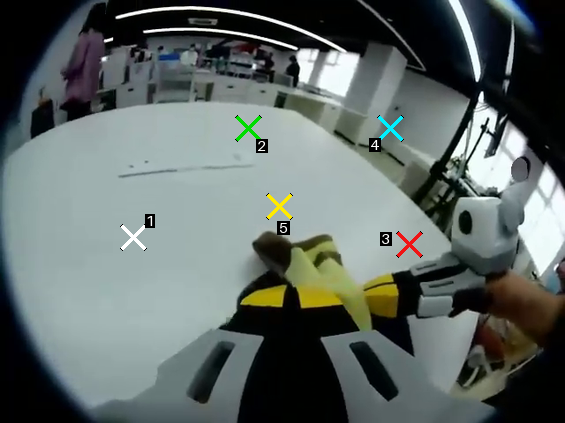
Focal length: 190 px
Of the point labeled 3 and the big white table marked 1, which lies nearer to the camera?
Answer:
The big white table marked 1.
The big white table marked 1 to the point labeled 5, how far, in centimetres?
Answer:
22.7 cm.
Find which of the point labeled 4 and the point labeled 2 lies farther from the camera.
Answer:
The point labeled 4.
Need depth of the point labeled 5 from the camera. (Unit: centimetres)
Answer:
30.3 cm.
